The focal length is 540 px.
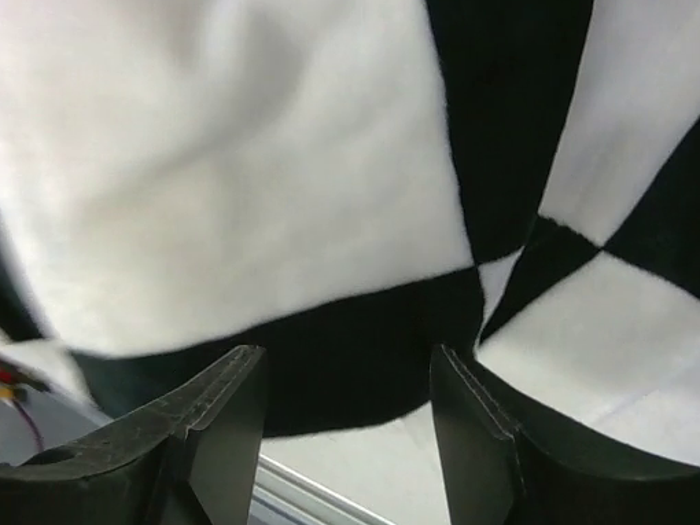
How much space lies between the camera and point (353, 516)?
1.259 ft

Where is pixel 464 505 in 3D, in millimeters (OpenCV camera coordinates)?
(24, 52, 112)

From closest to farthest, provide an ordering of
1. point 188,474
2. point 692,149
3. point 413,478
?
point 188,474
point 692,149
point 413,478

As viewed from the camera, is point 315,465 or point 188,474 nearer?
point 188,474

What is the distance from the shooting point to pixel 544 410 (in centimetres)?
9.3

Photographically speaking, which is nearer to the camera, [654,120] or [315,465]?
[654,120]

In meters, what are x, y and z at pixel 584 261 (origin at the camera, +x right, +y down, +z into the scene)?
(0.093, 0.000, 0.214)

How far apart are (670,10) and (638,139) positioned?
40 mm

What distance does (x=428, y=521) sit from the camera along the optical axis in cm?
34.3

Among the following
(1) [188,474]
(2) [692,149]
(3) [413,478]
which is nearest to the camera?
(1) [188,474]

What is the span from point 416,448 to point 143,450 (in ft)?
0.866

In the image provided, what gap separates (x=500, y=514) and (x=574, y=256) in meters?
0.151

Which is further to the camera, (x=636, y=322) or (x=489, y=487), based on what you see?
(x=636, y=322)

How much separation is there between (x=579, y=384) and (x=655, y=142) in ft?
0.366

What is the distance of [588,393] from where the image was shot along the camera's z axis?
0.239 metres

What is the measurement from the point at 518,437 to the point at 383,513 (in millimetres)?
318

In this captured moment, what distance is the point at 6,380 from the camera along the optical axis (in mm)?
572

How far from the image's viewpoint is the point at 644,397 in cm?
22.7

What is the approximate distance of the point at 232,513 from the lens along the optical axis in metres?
0.115

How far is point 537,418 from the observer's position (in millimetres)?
89

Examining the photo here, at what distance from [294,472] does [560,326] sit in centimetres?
24.5

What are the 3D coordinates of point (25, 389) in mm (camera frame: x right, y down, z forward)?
(-349, 137, 568)

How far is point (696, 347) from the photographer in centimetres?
20.7
